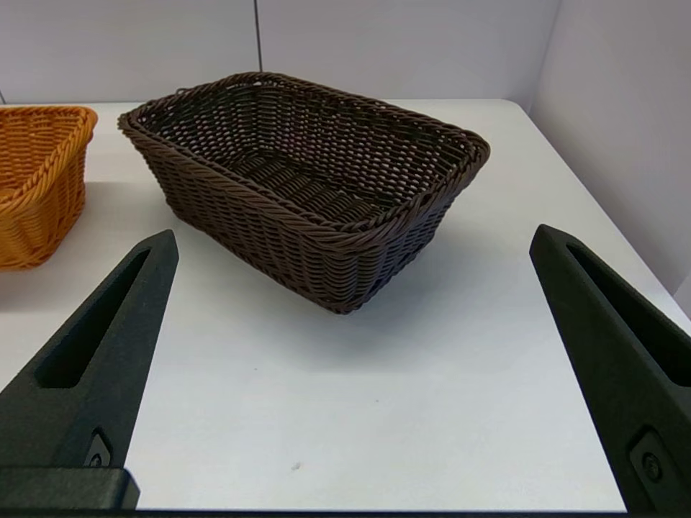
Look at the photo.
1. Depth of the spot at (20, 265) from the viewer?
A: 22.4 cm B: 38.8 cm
B
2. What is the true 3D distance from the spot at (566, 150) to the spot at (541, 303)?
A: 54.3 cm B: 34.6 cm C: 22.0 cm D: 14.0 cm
B
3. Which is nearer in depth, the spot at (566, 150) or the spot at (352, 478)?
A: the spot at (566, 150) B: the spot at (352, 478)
B
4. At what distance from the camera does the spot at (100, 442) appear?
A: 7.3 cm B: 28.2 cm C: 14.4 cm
A
